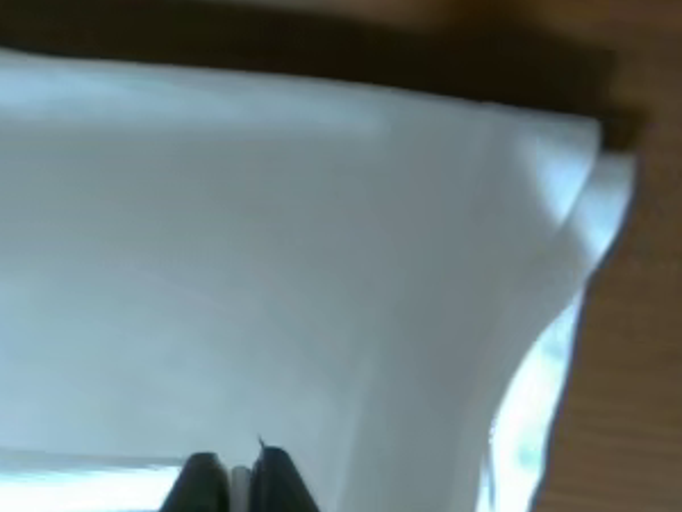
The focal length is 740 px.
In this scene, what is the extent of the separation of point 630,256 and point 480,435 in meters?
0.055

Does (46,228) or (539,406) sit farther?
(539,406)

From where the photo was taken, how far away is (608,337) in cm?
16.6

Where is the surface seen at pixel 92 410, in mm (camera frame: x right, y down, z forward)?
(-62, 39, 178)

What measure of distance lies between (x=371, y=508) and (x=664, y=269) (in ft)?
0.297

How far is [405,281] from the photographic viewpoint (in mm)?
158

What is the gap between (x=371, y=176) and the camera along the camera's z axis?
0.145 meters

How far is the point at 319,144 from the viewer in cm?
14.1

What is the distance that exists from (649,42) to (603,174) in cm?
2.5

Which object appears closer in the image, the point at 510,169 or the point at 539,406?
the point at 510,169

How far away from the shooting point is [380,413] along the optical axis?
0.177m

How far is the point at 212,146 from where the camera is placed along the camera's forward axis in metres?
0.141

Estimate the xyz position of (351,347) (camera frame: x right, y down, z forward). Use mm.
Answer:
(2, 20, 167)

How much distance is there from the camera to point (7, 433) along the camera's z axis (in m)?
0.181

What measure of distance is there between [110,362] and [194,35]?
82 mm

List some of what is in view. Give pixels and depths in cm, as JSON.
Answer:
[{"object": "T-shirt", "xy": [89, 219], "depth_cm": 15.0}]

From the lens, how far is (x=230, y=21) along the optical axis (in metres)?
0.130

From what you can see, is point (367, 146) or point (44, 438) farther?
point (44, 438)
